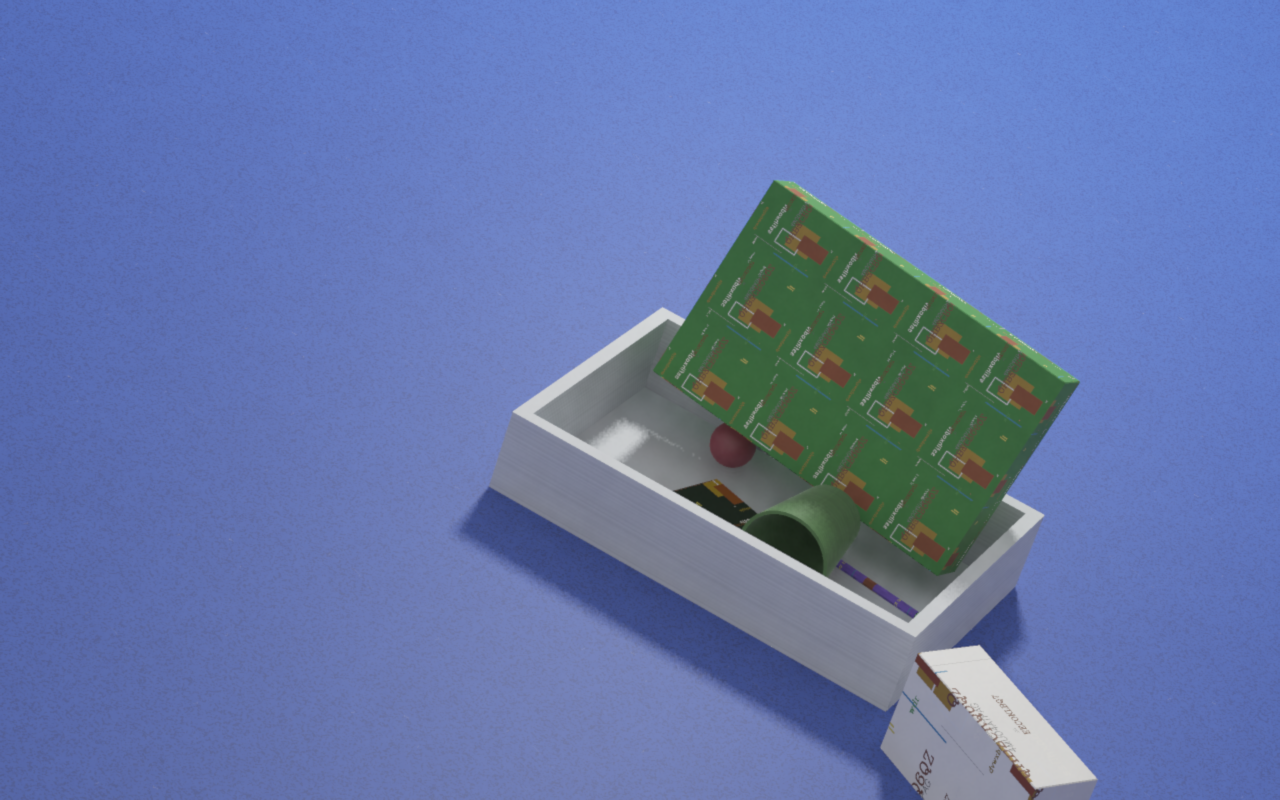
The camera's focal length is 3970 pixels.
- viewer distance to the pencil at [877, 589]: 3.27 meters.
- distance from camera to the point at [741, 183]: 3.82 meters.
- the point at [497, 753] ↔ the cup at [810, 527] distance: 0.37 meters.
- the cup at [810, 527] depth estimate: 3.18 meters.
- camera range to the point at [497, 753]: 2.95 meters.
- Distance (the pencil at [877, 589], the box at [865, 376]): 0.18 meters.
